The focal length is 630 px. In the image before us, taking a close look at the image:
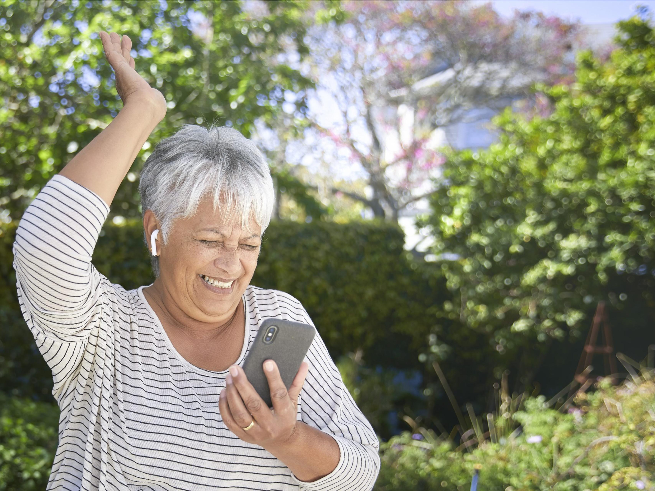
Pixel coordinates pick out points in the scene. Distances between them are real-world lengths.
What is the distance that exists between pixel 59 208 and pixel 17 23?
5041 mm

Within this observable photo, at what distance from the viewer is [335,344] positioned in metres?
6.65

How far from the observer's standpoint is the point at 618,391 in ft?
15.0

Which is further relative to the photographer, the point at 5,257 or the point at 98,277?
the point at 5,257

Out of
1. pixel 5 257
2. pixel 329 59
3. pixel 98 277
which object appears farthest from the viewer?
pixel 329 59

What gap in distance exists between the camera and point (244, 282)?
1.71 m

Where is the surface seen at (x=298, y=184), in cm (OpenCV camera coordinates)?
(-28, -58, 595)

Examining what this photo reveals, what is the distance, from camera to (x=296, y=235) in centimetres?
644

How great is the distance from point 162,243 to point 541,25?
13.6m

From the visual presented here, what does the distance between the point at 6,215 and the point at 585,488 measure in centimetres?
545

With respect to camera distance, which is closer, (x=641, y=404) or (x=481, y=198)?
(x=641, y=404)

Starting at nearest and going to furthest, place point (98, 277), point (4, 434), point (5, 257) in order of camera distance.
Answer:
1. point (98, 277)
2. point (4, 434)
3. point (5, 257)

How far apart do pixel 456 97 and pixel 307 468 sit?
13.2 metres

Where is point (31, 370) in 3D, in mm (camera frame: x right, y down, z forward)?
(-2536, 1068, 5437)

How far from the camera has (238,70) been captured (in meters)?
5.67

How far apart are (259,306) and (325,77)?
12151 mm

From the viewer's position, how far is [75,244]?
1334 millimetres

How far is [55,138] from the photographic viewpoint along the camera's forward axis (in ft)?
18.0

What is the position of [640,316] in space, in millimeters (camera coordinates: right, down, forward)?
(3174, 718, 6306)

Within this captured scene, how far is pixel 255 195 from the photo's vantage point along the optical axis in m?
1.63

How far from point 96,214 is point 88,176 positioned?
3.2 inches

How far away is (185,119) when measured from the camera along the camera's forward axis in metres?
5.41

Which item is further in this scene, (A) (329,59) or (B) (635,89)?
(A) (329,59)
